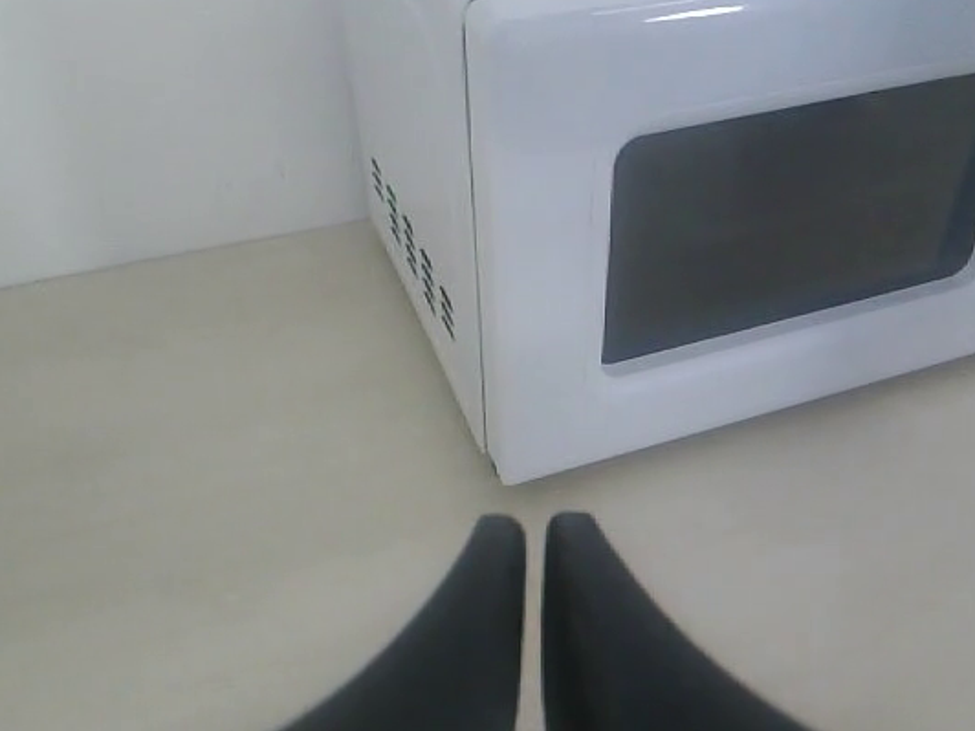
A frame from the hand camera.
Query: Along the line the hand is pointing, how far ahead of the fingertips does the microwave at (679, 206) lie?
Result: Approx. 28.0 cm
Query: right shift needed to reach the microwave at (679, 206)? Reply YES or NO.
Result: YES
